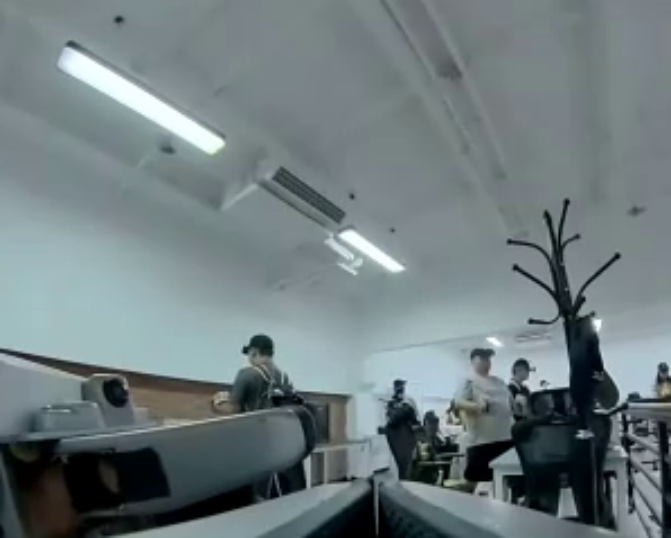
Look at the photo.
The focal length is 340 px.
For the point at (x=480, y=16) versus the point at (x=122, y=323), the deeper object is the point at (x=122, y=323).
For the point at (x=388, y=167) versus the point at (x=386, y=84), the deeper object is the point at (x=388, y=167).
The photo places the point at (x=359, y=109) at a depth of 2.02 meters.
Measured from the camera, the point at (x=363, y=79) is 1.84 meters away.
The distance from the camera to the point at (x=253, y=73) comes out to 1.86 meters.
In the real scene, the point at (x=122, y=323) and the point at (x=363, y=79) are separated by 2.48 meters, point to point.
